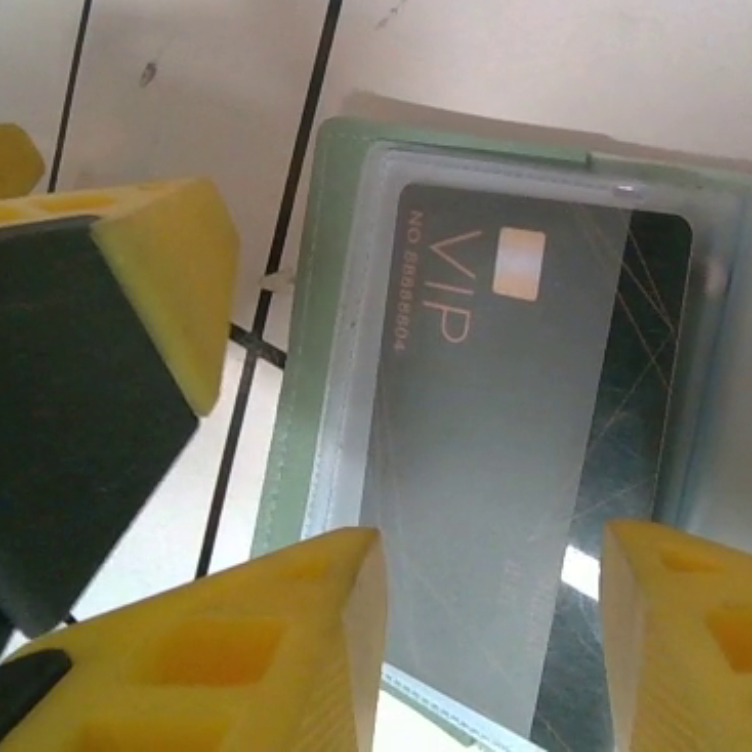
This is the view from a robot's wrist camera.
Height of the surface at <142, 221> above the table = 5 cm.
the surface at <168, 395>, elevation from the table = 5 cm.
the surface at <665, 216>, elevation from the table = 0 cm.
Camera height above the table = 12 cm.
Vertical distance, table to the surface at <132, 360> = 6 cm.
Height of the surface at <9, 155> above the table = 2 cm.
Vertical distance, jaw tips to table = 4 cm.
